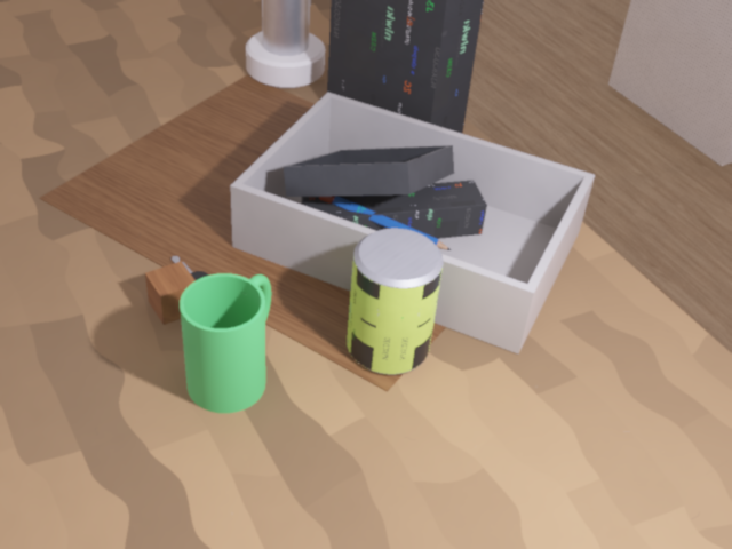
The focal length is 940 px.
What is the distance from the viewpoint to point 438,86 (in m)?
0.998

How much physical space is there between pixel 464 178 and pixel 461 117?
104 mm

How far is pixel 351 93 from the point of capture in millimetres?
1092

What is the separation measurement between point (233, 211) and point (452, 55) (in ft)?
0.951

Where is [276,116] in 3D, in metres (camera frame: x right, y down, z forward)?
(-0.107, -0.189, 1.116)

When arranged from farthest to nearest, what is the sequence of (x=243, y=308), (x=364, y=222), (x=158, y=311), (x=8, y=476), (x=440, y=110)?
(x=440, y=110)
(x=364, y=222)
(x=158, y=311)
(x=243, y=308)
(x=8, y=476)

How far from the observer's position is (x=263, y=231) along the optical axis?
89.9cm

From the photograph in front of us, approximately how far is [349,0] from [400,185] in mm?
285

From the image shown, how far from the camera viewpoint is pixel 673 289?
2128mm

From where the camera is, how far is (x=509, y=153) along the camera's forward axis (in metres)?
0.956

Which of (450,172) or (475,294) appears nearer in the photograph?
(475,294)

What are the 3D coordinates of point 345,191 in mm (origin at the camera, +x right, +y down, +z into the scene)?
(-19, -77, 872)

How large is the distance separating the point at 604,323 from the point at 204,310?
37.7 centimetres

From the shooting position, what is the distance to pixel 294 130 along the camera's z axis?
95.9 cm

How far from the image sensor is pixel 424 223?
3.080 feet

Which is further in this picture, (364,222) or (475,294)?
(364,222)

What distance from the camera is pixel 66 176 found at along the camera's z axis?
3.286ft

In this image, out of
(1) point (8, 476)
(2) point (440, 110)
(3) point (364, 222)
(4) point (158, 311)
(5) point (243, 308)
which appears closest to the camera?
(1) point (8, 476)

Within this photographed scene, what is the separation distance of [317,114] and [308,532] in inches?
18.44

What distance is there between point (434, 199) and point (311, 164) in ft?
0.419

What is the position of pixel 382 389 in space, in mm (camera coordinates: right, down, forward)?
(14, 99, 805)

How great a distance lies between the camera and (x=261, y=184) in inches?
36.38

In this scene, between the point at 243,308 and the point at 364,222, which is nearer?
the point at 243,308
